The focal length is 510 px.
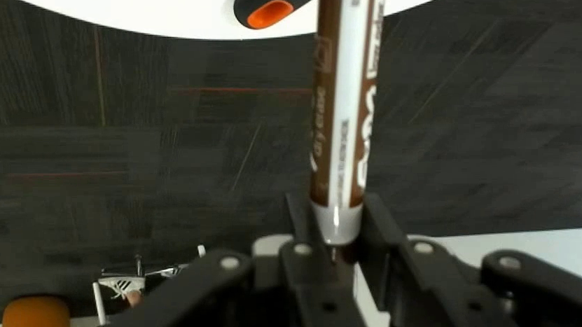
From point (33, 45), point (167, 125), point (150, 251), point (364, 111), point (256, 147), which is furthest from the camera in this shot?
point (150, 251)

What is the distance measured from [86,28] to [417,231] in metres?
2.902

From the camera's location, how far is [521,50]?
1934 mm

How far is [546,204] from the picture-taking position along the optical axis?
3664 mm

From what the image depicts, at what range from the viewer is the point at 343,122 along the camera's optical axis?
13.6 centimetres

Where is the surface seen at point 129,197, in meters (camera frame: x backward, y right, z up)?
(-2.346, -0.760, -0.158)

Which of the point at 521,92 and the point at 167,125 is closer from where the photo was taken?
the point at 167,125

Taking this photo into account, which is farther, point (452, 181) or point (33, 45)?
point (452, 181)

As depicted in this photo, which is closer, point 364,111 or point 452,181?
point 364,111

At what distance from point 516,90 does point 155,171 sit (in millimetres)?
1529

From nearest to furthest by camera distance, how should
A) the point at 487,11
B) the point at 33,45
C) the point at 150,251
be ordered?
the point at 33,45 < the point at 487,11 < the point at 150,251

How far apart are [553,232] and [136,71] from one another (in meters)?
3.838

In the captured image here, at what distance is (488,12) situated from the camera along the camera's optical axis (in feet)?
5.602

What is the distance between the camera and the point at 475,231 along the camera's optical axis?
3.939 m

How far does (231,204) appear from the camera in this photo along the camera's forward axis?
2.630 m

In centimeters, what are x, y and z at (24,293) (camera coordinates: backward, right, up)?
(-338.5, -184.9, -90.0)

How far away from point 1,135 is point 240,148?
2.961 feet

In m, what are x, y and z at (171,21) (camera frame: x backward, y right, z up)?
(-0.394, -0.093, 0.111)

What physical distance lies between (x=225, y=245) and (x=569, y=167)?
2.031 meters

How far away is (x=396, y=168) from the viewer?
2.697m

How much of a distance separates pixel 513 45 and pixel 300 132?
0.818 meters

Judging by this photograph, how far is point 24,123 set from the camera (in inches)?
65.97

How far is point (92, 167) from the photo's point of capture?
203.0 cm
